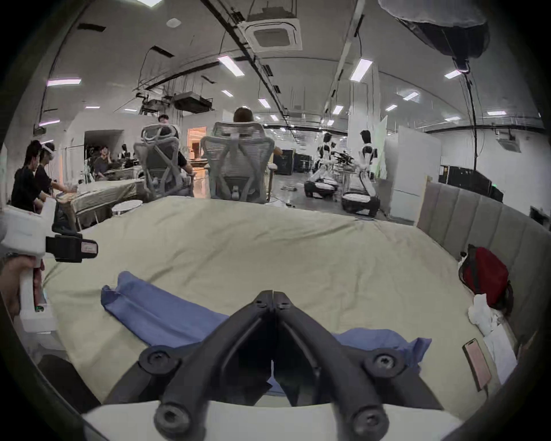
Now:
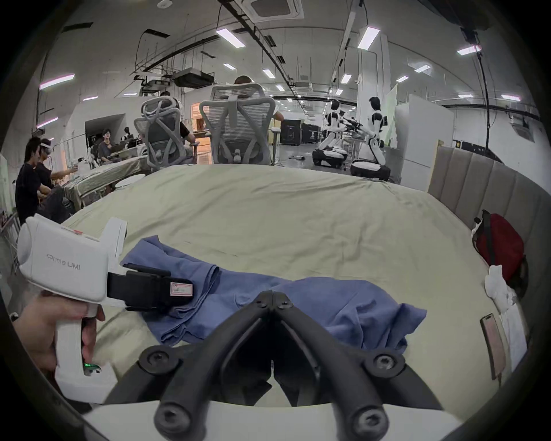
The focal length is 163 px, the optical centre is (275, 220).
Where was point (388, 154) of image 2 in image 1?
[377, 185]
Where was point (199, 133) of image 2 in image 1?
[197, 162]
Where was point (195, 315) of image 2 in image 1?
hidden
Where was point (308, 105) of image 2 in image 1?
[300, 135]
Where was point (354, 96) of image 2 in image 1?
[345, 126]
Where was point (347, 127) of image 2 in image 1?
[338, 159]
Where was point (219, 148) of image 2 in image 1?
[217, 183]
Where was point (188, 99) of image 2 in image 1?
[186, 123]
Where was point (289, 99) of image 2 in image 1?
[282, 128]
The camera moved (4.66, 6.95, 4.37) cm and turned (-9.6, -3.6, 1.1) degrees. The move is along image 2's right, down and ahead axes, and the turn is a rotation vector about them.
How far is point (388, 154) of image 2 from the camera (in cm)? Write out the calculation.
In image 1: (377, 185)
Lens distortion: too large to triangulate
Estimated depth ≈ 281.1 cm
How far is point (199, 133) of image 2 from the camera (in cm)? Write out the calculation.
In image 1: (197, 162)
Lens distortion: too large to triangulate
Estimated depth ≈ 169.2 cm
